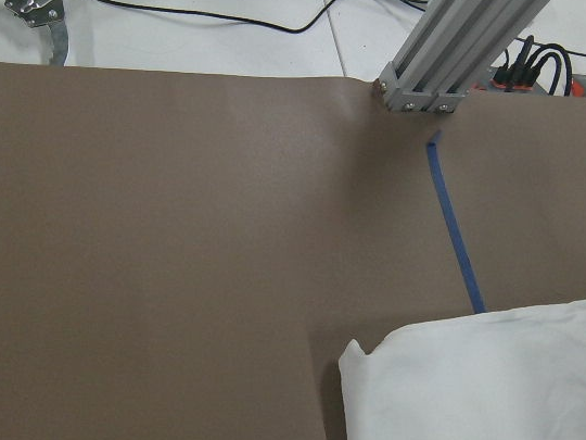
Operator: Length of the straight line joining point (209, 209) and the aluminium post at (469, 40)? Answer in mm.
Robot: About 210 mm apart.
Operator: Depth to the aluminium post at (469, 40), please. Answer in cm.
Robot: 34.7 cm from the camera.
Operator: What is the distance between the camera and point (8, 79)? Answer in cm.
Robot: It's roughly 32.6 cm from the lens.
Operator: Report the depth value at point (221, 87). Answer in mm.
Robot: Looks like 373 mm.
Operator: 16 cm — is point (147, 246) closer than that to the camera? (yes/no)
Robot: No
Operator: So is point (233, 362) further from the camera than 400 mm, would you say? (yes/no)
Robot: No
